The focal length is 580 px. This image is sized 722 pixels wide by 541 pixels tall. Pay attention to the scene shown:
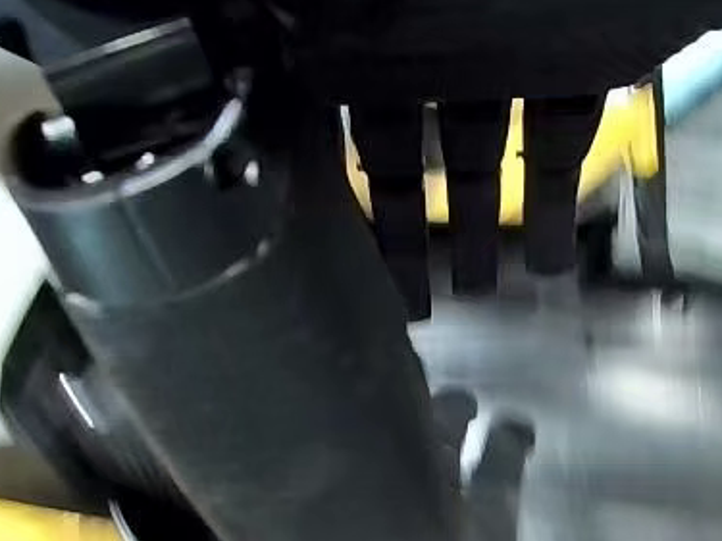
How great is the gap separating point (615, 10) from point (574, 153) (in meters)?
0.042

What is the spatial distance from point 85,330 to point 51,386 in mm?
129

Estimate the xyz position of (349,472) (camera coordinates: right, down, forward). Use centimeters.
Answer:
(-0.1, 2.8, 8.0)

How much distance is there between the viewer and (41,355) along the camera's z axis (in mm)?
176

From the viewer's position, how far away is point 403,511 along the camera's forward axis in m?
0.088

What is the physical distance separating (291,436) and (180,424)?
0.044ft

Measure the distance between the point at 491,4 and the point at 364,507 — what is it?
0.068m

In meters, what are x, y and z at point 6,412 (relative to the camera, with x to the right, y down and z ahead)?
(-0.099, 0.041, 0.173)

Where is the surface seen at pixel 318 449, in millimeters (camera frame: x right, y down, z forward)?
(-5, 24, 76)

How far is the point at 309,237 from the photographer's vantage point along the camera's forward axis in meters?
0.067

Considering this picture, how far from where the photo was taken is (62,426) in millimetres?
179

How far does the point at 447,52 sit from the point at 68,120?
43 millimetres

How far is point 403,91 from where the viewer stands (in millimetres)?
77

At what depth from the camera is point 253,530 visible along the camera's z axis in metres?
0.081

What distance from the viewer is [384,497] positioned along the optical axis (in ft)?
0.279

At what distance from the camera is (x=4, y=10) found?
0.067 metres

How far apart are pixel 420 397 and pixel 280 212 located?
0.042 m

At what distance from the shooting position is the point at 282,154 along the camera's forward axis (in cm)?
6.4
